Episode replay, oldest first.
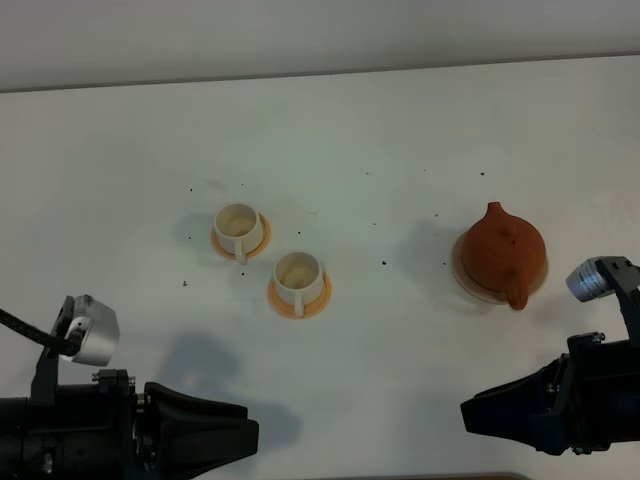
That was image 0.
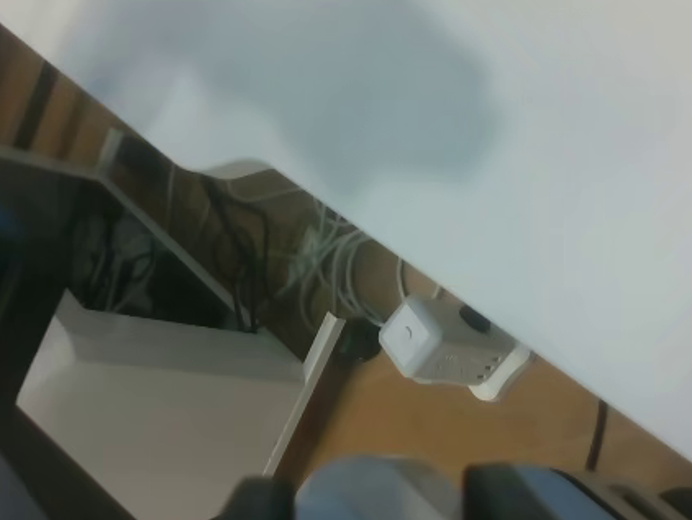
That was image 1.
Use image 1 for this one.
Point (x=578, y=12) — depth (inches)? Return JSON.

{"value_in": 12.5}

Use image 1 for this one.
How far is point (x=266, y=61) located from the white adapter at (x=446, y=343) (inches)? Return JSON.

{"value_in": 22.7}

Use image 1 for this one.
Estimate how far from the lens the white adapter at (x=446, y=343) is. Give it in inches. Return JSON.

{"value_in": 37.8}

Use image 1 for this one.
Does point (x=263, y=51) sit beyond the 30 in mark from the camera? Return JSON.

{"value": false}

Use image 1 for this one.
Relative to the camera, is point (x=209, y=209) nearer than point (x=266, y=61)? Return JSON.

{"value": false}

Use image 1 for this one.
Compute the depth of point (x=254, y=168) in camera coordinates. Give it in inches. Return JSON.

{"value_in": 16.6}

